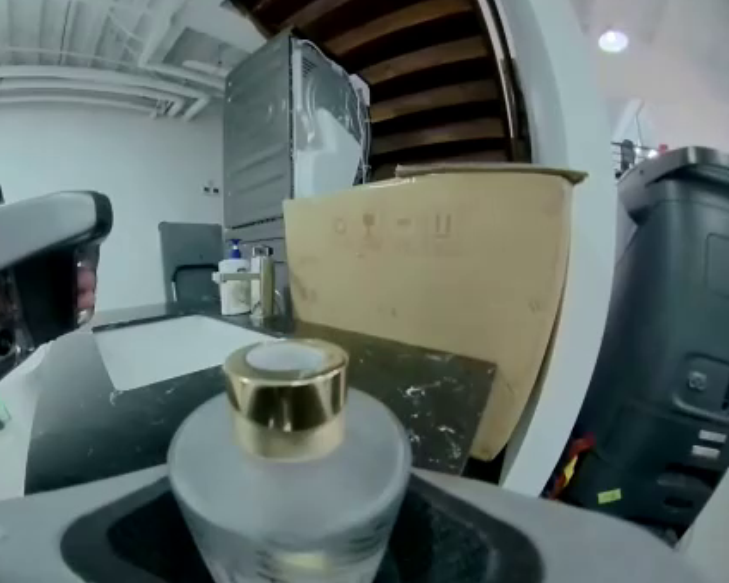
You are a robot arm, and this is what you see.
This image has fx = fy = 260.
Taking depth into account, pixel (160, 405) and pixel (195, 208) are 274.1 centimeters apart.
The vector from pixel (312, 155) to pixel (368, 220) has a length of 69.0 centimeters.
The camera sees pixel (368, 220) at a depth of 44.4 centimeters.
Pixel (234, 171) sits 109.4 centimeters from the camera.
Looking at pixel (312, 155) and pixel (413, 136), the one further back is pixel (413, 136).
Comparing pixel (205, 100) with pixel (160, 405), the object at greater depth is pixel (205, 100).
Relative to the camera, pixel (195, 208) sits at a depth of 225.4 centimeters.
